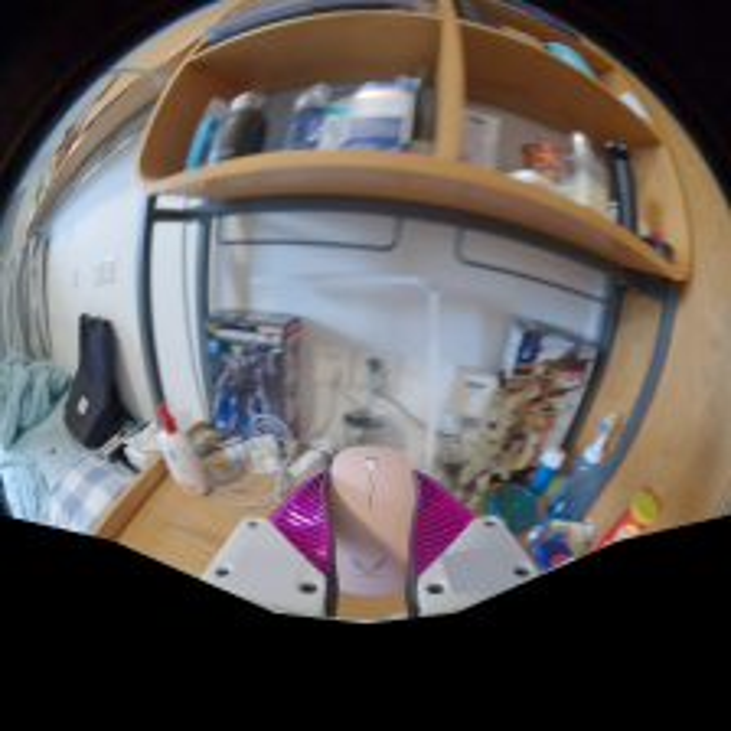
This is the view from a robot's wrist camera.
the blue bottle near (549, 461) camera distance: 19 inches.
